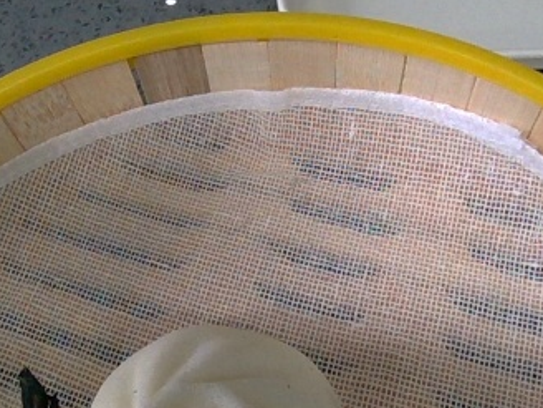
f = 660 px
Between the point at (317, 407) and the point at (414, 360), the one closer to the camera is the point at (317, 407).
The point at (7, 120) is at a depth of sixteen centimetres.
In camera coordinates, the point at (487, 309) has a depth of sixteen centimetres.
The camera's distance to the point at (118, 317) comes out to sixteen centimetres.
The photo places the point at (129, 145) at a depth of eighteen centimetres.
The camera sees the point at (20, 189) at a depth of seventeen centimetres.
